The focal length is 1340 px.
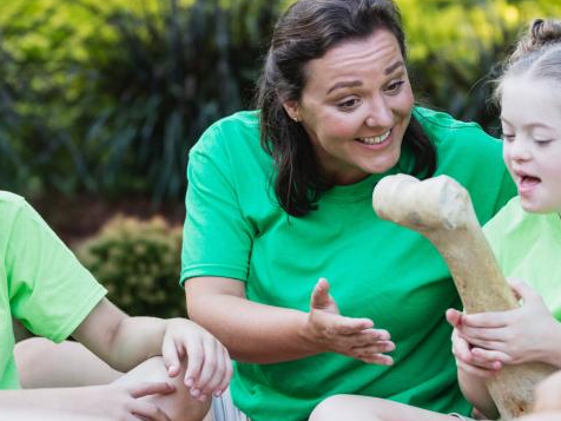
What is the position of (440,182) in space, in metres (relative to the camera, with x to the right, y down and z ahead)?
(0.33, -0.06, 2.76)

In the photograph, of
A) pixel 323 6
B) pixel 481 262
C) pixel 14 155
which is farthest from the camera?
pixel 14 155

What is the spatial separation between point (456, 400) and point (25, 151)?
3917 mm

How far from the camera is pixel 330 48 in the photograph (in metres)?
3.30

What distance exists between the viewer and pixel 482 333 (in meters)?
2.78

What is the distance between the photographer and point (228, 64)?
6.72 m

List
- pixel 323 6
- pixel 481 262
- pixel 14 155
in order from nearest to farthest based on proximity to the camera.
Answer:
pixel 481 262 < pixel 323 6 < pixel 14 155

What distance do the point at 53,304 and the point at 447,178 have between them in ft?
3.77

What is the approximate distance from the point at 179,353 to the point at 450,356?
741 mm

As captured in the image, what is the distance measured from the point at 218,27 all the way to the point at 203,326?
3.59m

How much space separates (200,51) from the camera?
22.3 feet

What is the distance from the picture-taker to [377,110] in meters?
3.25

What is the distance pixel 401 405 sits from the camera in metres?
3.16

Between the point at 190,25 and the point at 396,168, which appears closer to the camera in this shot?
the point at 396,168

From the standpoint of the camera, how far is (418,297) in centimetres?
338

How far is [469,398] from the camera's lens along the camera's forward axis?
10.2 feet

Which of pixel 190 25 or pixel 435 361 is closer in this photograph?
pixel 435 361

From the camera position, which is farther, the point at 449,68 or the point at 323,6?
the point at 449,68

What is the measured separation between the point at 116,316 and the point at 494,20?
158 inches

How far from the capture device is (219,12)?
687 centimetres

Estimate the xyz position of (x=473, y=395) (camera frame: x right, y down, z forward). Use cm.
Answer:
(44, 42, 306)

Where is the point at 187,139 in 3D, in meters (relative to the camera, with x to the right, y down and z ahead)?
(-0.45, -0.35, 6.62)

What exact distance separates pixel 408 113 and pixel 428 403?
735 millimetres
